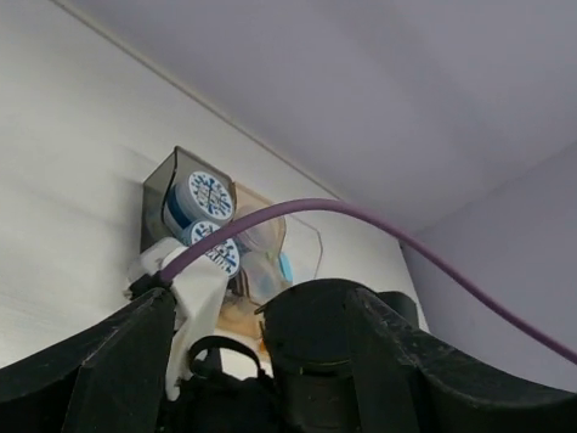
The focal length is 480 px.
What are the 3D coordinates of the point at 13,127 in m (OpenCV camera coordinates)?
(-0.250, -0.081, 0.429)

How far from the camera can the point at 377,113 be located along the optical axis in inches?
32.35

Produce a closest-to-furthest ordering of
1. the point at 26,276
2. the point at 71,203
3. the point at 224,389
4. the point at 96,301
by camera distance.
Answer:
1. the point at 224,389
2. the point at 26,276
3. the point at 96,301
4. the point at 71,203

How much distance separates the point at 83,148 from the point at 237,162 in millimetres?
262

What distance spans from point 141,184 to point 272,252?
16.5 centimetres

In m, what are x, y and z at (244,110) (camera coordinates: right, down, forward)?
(-0.071, -0.170, 0.775)

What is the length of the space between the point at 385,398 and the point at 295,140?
0.766 meters

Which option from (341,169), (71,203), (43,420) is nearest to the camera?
(43,420)

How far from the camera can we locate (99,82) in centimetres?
55.6

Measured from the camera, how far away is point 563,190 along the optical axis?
93.1cm

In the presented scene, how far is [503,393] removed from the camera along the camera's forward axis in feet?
0.211

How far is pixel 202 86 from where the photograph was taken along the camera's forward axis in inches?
28.67

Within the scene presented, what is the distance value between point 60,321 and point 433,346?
346 mm

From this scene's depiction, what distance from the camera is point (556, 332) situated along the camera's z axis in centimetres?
83.4

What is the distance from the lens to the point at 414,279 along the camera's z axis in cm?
107.8

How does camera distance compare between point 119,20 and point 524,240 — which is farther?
point 524,240

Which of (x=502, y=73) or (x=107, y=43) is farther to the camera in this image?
(x=502, y=73)

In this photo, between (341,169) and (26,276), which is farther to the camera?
(341,169)

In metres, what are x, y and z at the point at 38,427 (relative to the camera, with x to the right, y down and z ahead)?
(-0.035, 0.030, 0.064)

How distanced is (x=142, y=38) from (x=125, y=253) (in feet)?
1.143

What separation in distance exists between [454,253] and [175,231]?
0.748 meters

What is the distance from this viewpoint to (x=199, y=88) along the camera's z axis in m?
0.726

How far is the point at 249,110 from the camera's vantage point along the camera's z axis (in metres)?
0.776
